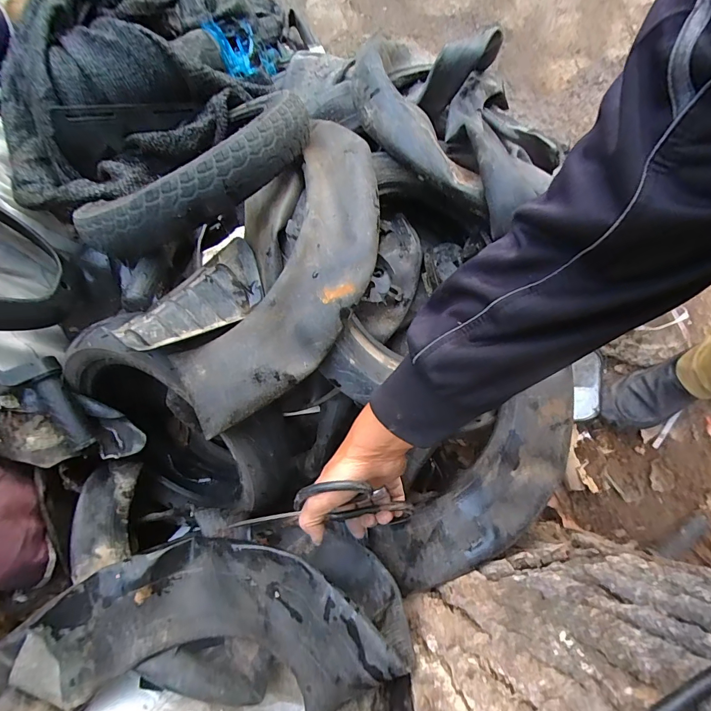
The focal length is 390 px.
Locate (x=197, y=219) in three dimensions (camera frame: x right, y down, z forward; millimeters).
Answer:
(-175, -151, 431)

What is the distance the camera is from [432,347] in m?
0.31

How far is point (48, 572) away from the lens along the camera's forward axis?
0.52 m

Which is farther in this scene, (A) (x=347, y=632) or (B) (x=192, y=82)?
(B) (x=192, y=82)

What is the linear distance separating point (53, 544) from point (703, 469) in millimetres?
1067

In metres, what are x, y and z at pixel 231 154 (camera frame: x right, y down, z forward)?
(-0.132, -0.214, 0.414)

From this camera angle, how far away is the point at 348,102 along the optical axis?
662mm

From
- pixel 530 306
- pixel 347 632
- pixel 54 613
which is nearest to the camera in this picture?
pixel 530 306

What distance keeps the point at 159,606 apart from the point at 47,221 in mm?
570

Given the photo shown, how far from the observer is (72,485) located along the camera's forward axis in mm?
537

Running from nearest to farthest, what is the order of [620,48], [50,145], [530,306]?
[530,306] → [50,145] → [620,48]

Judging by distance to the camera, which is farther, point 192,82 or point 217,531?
point 192,82

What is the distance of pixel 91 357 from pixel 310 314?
287mm

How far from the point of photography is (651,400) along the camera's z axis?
0.71m

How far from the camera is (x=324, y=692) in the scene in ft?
1.39

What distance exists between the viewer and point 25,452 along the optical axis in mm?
510

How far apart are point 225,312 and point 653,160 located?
0.41m

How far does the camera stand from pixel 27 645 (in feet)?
1.51

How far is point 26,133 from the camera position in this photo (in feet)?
1.95

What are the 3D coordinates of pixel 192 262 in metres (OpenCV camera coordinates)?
(-0.219, -0.126, 0.526)

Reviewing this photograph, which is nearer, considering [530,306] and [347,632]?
[530,306]

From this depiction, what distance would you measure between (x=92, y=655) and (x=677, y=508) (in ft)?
3.14

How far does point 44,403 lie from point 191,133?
1.452ft
